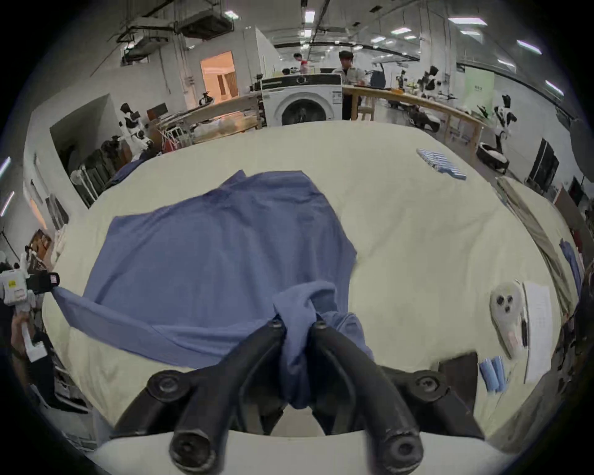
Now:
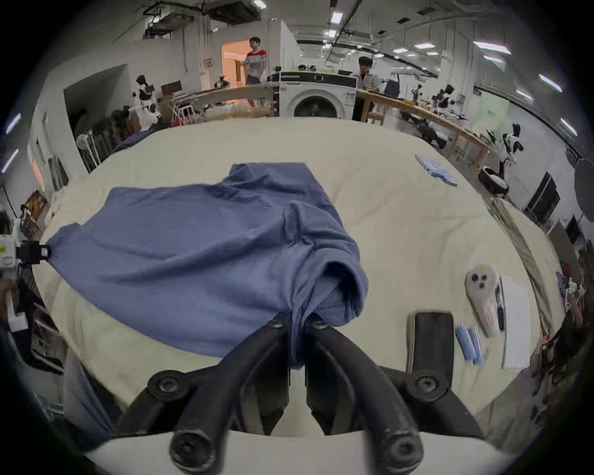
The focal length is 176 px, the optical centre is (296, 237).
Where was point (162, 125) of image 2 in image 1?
[153, 150]
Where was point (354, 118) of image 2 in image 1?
[344, 116]
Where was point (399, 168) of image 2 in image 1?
[403, 170]
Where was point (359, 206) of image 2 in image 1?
[368, 230]
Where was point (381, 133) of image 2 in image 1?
[377, 130]
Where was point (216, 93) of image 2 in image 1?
[201, 111]
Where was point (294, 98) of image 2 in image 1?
[280, 104]
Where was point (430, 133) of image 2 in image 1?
[421, 118]
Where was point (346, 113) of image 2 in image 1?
[335, 112]
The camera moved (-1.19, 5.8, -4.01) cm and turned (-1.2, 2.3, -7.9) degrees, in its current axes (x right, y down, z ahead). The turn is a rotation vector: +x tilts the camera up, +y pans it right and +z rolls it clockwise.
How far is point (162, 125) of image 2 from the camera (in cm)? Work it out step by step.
Match in image 1: (153, 150)
Lens distortion: too large to triangulate
Estimated depth ~ 236.6 cm
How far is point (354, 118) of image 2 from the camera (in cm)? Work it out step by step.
Match in image 1: (344, 116)
Lens distortion: too large to triangulate
Estimated depth ~ 124.0 cm
